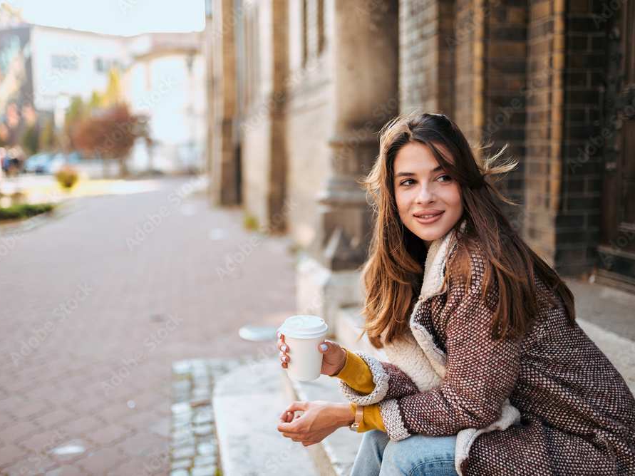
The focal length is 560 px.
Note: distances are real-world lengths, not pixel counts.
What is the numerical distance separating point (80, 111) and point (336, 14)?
46678mm

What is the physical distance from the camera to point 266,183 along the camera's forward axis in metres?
11.9

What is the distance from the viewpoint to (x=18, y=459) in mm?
3124

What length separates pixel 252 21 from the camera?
48.9 ft

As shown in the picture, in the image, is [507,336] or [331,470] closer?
[507,336]

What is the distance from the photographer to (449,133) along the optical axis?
5.56ft

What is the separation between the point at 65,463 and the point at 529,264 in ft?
9.05

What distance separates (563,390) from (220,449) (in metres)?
2.08

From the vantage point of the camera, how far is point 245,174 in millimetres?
16678

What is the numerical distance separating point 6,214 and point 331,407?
1442cm

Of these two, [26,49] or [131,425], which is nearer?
[131,425]

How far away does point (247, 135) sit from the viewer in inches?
616

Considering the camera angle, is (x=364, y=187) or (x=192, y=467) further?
(x=192, y=467)

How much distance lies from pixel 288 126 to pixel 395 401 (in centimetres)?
1003

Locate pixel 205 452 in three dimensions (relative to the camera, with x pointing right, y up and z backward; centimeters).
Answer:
(-65, -124, -324)

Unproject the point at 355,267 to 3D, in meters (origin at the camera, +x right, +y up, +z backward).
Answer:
(0.29, -0.22, -4.22)

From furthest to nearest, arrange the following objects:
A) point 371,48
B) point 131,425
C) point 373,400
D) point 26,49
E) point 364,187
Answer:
point 26,49
point 371,48
point 131,425
point 364,187
point 373,400

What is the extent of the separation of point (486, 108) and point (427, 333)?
8.20ft

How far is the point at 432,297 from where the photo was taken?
1.66m

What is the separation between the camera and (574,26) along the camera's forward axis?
11.0ft

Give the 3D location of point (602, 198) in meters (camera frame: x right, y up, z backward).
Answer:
(1.81, 0.25, -3.53)

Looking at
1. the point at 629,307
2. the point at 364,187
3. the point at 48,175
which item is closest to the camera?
the point at 364,187

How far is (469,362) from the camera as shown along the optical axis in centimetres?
151
